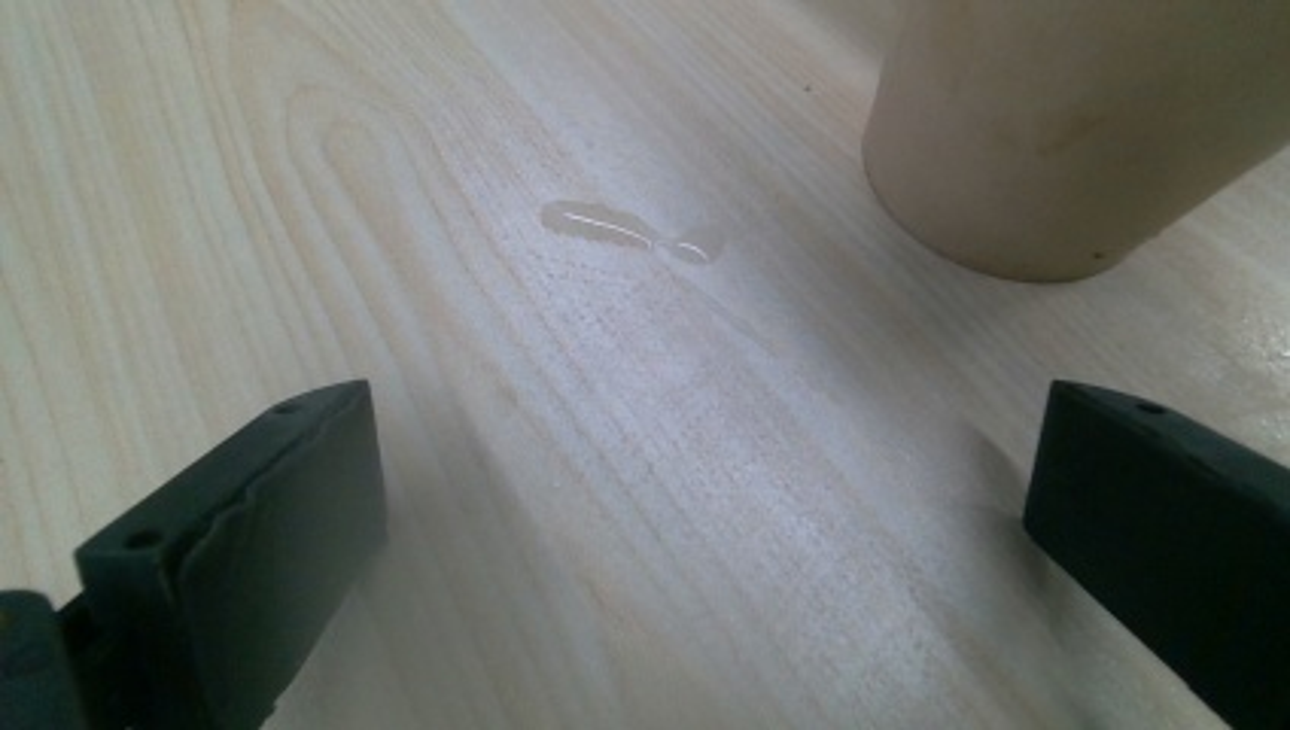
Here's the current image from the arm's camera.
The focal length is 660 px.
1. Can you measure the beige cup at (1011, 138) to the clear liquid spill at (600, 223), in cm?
6.7
